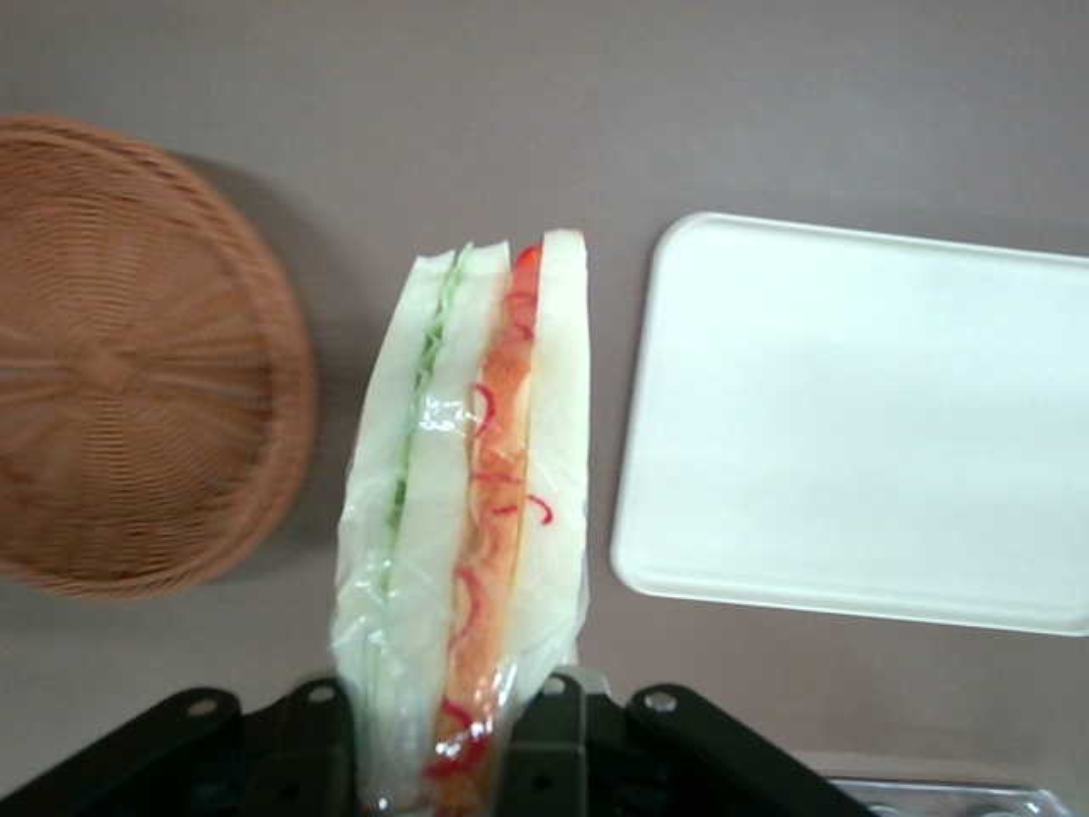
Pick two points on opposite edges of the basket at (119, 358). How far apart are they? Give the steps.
Actual size ≈ 27.0 cm
Opposite edges: (159, 150), (159, 591)
Size in pixels = 591 − 150 = 441 px
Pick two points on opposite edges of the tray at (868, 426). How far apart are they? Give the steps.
Actual size ≈ 26.8 cm
Opposite edges: (847, 613), (884, 235)
Size in pixels = √((884 − 847)² + (613 − 235)²) = 380 px
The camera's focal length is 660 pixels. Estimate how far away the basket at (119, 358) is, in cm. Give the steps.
Distance = focal length × actual size / size in pixels = 660 × 27.0 / 441 = 40.4 cm
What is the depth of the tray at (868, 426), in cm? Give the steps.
Distance = focal length × actual size / size in pixels = 660 × 26.8 / 380 = 46.5 cm
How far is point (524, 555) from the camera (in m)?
0.12
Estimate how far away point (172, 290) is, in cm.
41.8
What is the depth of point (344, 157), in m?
0.41
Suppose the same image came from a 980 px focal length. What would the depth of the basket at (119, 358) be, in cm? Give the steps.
Distance = focal length × actual size / size in pixels = 980 × 27.0 / 441 = 60.0 cm
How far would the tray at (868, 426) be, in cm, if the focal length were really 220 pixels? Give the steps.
Distance = focal length × actual size / size in pixels = 220 × 26.8 / 380 = 15.5 cm
